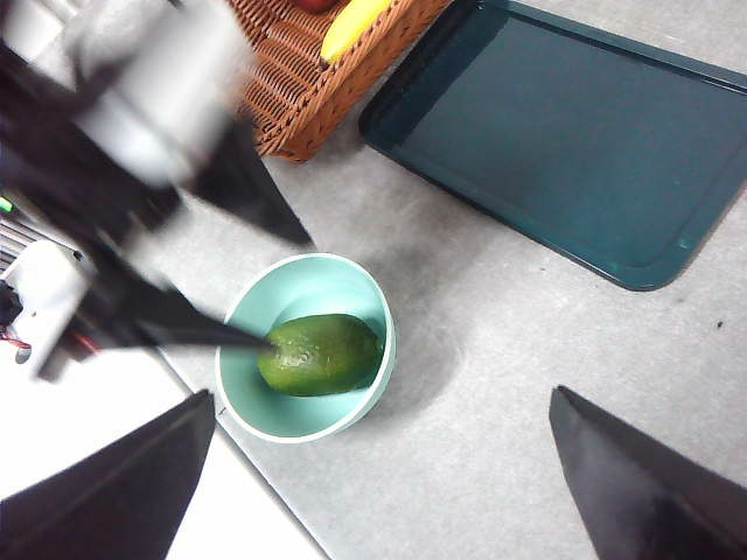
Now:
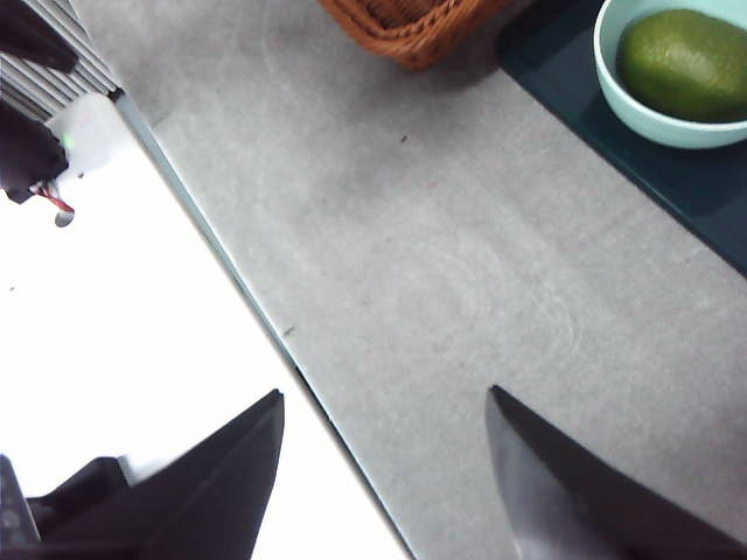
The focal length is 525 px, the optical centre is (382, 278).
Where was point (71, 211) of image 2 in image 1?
[29, 348]
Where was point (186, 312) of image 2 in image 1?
[133, 414]
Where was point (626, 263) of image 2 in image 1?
[493, 283]
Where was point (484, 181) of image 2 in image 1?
[368, 240]
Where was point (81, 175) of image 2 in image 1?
[33, 314]
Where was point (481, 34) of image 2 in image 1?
[347, 121]
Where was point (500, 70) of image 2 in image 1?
[366, 147]
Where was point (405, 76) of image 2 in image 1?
[291, 168]
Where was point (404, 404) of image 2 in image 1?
[330, 453]
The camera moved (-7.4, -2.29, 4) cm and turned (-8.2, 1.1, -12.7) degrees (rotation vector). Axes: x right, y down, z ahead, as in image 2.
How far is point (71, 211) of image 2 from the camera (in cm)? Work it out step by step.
In image 1: (29, 348)
Lens distortion: small
With the camera's turn undone = (29, 348) rotated by (8.2, -1.1, 12.7) degrees = (15, 192)
Disparity in x = 15 − 71 = -56 px
Pixels from centre = 15 − 382 = -367 px
Depth = (focal length × move right − pixels from centre × move ahead) / disparity = (525 × (-7.4) − (-367) × 4) / (-56) = (-3885 − (-1468)) / (-56) = -2417 / (-56) = 43.2 cm
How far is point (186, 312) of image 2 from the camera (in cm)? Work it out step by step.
In image 1: (133, 414)
Lens distortion: small
With the camera's turn undone = (133, 414) rotated by (8.2, -1.1, 12.7) degrees = (110, 280)
Disparity in x = 110 − 186 = -76 px
Pixels from centre = 110 − 382 = -272 px
Depth = (focal length × move right − pixels from centre × move ahead) / disparity = (525 × (-7.4) − (-272) × 4) / (-76) = (-3885 − (-1088)) / (-76) = -2797 / (-76) = 36.8 cm
